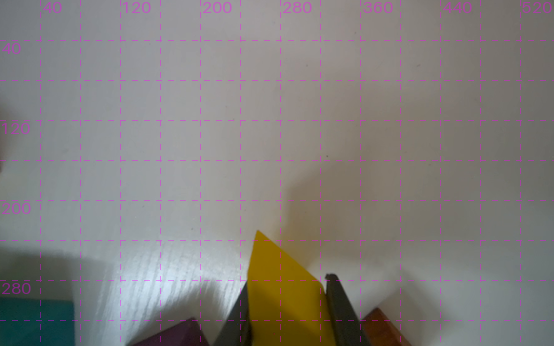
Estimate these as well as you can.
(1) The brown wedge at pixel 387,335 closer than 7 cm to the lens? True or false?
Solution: False.
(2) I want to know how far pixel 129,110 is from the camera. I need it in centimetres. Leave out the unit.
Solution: 10.5
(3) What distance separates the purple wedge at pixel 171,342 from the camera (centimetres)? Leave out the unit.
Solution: 10.6
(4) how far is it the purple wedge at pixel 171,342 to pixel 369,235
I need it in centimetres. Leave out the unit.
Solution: 11.3
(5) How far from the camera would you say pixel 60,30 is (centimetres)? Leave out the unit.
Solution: 10.2
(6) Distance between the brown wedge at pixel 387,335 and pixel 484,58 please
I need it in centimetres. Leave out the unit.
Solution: 15.0
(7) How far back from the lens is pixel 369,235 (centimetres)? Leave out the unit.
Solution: 11.5
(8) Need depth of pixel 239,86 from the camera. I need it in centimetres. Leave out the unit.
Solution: 10.6
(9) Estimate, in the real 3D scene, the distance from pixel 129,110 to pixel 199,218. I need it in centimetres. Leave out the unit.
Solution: 5.9
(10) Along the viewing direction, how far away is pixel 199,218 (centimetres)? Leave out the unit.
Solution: 11.2
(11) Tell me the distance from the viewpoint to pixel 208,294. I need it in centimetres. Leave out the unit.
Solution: 11.6
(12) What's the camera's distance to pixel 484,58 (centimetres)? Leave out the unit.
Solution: 10.9
